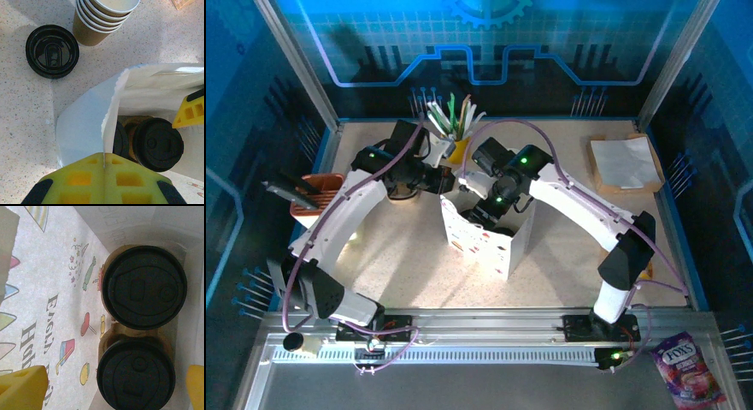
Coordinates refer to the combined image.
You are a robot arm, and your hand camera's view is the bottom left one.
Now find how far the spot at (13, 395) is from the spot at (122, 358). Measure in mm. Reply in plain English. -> A straight line from the spot at (122, 358) to the spot at (13, 395) would be 117mm long.
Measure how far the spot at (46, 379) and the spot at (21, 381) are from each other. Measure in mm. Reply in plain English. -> The distance separating the spot at (46, 379) and the spot at (21, 381) is roughly 22mm.
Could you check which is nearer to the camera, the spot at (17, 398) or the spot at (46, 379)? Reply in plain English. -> When the spot at (17, 398) and the spot at (46, 379) are compared by distance to the camera, the closer is the spot at (17, 398).
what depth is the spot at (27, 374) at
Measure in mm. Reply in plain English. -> From where the picture was taken, the spot at (27, 374) is about 82mm away.
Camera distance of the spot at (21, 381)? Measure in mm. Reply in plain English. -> Along the camera's viewing axis, the spot at (21, 381) is 75mm out.
